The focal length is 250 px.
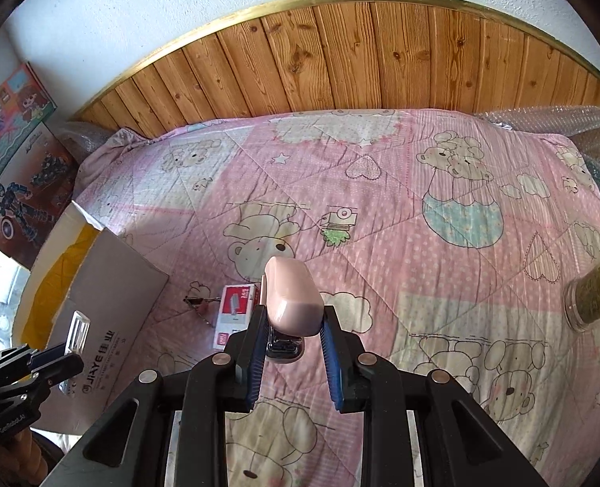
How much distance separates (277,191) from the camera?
0.306 m

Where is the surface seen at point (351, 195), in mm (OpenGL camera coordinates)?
(59, 55, -269)

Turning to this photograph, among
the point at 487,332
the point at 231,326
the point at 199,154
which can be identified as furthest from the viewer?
the point at 199,154

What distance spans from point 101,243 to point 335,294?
236 mm

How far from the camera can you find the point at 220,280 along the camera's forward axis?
0.848ft

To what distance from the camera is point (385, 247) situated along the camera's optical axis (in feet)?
0.731

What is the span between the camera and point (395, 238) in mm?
225

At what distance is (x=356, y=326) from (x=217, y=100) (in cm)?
49.3

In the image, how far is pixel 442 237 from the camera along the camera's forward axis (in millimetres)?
211

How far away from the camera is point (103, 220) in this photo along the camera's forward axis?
16.56 inches

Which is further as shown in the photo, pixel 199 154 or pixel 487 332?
pixel 199 154

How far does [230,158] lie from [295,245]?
21.9 cm

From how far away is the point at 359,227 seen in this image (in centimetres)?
24.4

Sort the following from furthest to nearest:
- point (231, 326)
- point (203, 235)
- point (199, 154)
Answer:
point (199, 154) > point (203, 235) > point (231, 326)

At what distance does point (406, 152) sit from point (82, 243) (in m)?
0.536

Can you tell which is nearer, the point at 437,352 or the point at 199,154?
the point at 437,352

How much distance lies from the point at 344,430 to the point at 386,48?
48.2 cm

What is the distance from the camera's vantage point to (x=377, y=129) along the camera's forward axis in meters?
0.319

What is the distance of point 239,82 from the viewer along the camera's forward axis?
1.263ft

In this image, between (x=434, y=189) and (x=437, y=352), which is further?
(x=434, y=189)

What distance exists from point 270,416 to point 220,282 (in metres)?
0.151

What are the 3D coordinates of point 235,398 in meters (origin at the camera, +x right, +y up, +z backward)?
(-0.020, -0.048, -0.063)

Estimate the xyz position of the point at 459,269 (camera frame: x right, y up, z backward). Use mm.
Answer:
(146, -23, -187)
